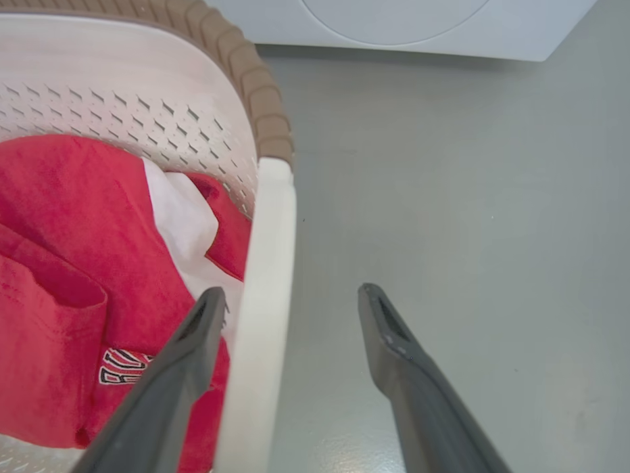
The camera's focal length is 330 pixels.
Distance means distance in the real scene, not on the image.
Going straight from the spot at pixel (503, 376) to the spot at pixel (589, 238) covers 11.3 centimeters.
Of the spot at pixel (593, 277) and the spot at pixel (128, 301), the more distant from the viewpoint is the spot at pixel (593, 277).
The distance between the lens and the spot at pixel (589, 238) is 24.0 centimeters.
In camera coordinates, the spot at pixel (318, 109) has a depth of 25.3 centimeters.
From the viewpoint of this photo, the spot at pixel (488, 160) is 25.0 centimeters away.
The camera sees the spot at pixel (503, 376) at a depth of 22.6 centimeters.
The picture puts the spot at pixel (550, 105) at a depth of 25.6 centimeters.
